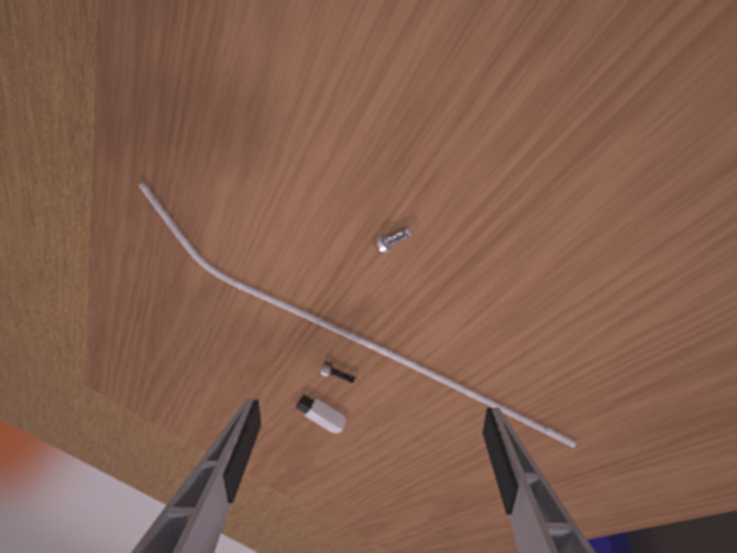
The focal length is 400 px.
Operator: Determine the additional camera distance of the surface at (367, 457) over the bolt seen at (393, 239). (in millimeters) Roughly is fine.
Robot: 197 millimeters
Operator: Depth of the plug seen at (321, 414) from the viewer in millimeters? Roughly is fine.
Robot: 391 millimeters
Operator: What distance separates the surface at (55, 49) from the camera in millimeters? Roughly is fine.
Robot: 1142 millimeters
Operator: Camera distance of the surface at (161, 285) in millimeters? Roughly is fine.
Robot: 358 millimeters
